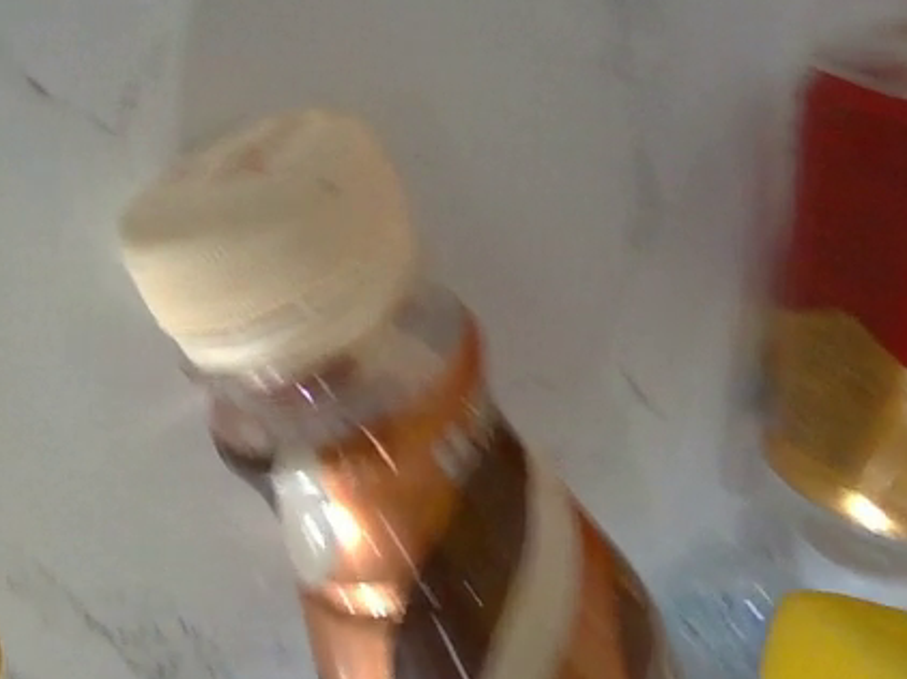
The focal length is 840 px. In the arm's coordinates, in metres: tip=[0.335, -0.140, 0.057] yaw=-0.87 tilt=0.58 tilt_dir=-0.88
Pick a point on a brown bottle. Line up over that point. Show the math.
Brown bottle: at (480, 600)
Where the gripper would land: (333, 573)
Gap right in the image ≈ 0.017 m
Gap up in the image ≈ -0.006 m
Image right, in the arm's axes = (cos(yaw), sin(yaw)) = (cos(-0.87), sin(-0.87)) = (0.645, -0.764)
Image up, in the arm's axes = (-sin(yaw), cos(yaw)) = (0.764, 0.645)
Move = gap right × image right + gap up × image up = 0.017 × (0.645, -0.764) + (-0.006) × (0.764, 0.645) = (0.006, -0.017) m
Target = tip + move = (0.335, -0.140) + (0.006, -0.017) = (0.341, -0.157) m
Distance to move = √(0.006² + (-0.017)²) = 0.018 m
Lined up before moving (within 0.02 m)? 0.018 < 0.02, so yes
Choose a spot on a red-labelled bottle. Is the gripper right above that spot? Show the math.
Red-labelled bottle: at (897, 280)
Where the gripper would land: (333, 573)
Gap right in the image ≈ 0.115 m
Gap up in the image ≈ 0.012 m
Image right, in the arm's axes = (cos(yaw), sin(yaw)) = (cos(-0.87), sin(-0.87)) = (0.645, -0.764)
Image up, in the arm's axes = (-sin(yaw), cos(yaw)) = (0.764, 0.645)
Move = gap right × image right + gap up × image up = 0.115 × (0.645, -0.764) + 0.012 × (0.764, 0.645) = (0.083, -0.080) m
Target = tip + move = (0.335, -0.140) + (0.083, -0.080) = (0.418, -0.220) m
Distance to move = √(0.083² + (-0.080)²) = 0.115 m
Lined up (within 0.02 m)? 0.115 ≥ 0.02, so no
